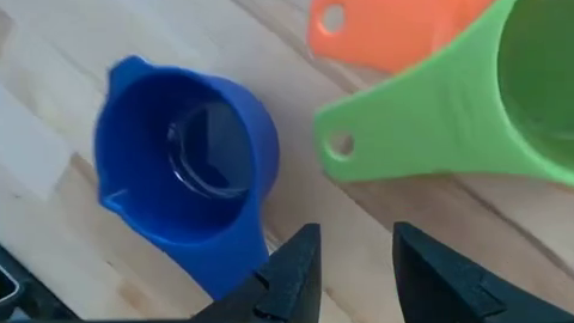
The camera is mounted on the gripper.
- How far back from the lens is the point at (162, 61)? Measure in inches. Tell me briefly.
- From where the picture was taken, the point at (162, 61) is about 8.3 in away.
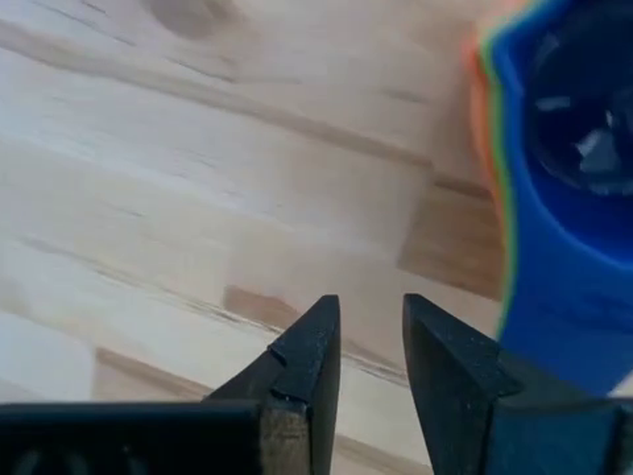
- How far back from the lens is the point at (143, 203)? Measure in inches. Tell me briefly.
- From where the picture was taken, the point at (143, 203) is about 7.2 in away.
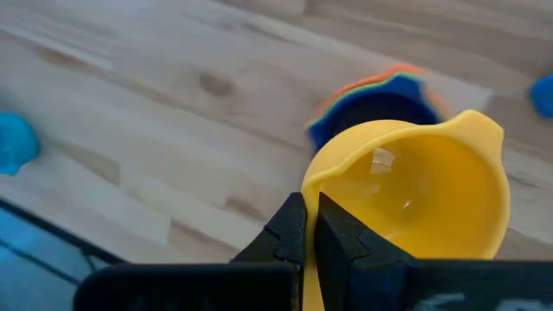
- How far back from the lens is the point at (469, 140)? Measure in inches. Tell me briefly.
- From where the picture was taken, the point at (469, 140) is about 3.9 in away.
